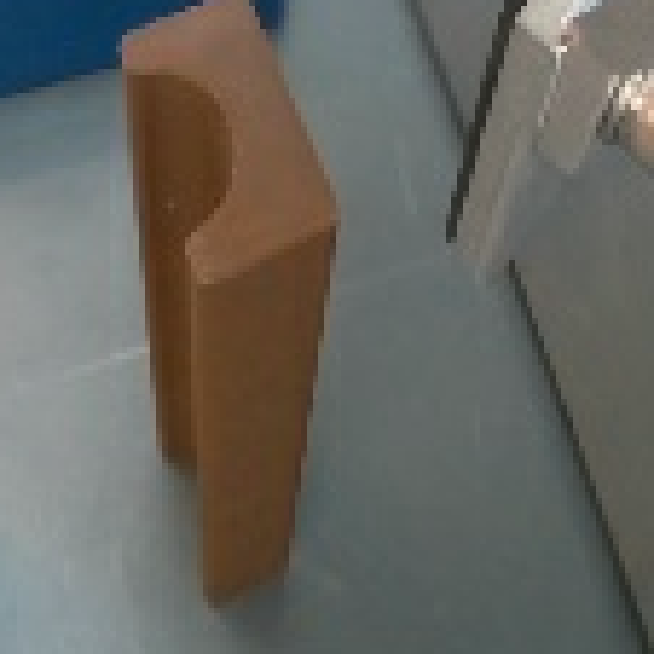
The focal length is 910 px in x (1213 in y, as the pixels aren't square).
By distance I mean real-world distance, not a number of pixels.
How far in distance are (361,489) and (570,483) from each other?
7.0cm

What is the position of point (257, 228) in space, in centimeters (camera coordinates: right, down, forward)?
(-1.3, -1.4, 16.4)

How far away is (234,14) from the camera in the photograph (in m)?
0.182

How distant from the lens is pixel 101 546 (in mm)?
294

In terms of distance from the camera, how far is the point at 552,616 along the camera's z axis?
30.3 cm

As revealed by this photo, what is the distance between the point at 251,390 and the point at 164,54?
0.057m

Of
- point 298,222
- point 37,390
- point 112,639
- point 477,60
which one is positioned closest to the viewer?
point 298,222

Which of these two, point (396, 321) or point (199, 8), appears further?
point (396, 321)

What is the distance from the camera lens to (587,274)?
31.9cm

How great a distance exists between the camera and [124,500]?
300 millimetres

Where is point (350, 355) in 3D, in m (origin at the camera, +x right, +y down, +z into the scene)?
(0.008, 0.007, 0.328)

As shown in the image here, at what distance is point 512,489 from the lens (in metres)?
0.316

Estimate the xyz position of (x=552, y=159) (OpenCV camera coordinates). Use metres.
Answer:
(0.029, -0.016, 0.117)

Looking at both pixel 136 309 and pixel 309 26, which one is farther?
pixel 309 26

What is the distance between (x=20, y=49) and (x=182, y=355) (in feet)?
0.472

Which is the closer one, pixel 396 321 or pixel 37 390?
pixel 37 390

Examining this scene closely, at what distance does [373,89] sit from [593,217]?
3.94 inches

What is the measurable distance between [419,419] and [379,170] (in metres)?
0.079

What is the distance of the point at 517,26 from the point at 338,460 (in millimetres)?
215

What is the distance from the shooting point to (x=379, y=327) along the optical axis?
1.094 feet

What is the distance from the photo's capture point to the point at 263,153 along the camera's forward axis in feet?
0.558

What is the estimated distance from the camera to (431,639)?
29.6cm

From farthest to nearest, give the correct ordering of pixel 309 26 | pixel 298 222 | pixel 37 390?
1. pixel 309 26
2. pixel 37 390
3. pixel 298 222
